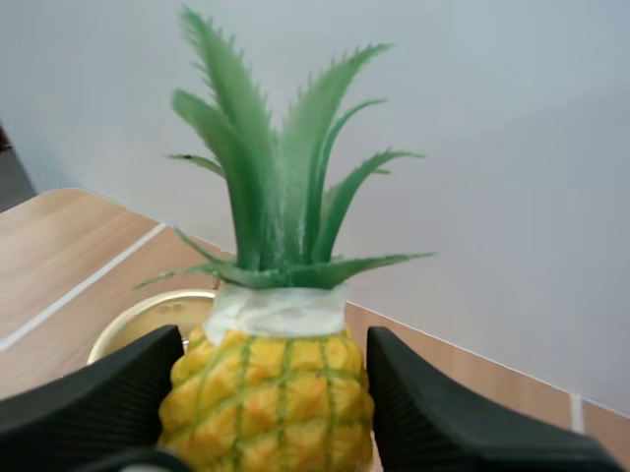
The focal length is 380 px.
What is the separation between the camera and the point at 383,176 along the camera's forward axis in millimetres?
384

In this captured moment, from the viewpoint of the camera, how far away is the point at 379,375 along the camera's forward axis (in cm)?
9.9

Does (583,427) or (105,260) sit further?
(105,260)

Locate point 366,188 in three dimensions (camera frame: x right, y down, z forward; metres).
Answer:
(0.052, -0.054, 0.401)

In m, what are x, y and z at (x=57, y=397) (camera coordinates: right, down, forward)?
(-0.048, 0.029, 0.069)

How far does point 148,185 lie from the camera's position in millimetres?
568

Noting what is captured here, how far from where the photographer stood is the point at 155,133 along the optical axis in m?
0.494

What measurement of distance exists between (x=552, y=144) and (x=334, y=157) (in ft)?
0.640

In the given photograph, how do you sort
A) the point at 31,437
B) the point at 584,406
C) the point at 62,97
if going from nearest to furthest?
the point at 31,437, the point at 584,406, the point at 62,97

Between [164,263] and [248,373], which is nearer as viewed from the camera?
[248,373]

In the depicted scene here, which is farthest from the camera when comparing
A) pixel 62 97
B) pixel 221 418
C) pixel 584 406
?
pixel 62 97

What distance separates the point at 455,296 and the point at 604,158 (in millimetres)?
206

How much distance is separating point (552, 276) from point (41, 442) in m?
0.413

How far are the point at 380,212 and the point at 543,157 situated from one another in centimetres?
16.1

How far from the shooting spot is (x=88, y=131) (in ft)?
1.813

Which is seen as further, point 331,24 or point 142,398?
point 331,24

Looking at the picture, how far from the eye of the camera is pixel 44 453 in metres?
0.062

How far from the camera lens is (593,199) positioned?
310mm

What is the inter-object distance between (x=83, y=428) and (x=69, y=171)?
70.1 centimetres

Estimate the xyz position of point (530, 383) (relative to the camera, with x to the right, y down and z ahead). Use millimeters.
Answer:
(257, 173, 457)

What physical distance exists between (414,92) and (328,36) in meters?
0.088

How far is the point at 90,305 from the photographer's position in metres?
0.474

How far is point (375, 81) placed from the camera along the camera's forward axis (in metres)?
0.329
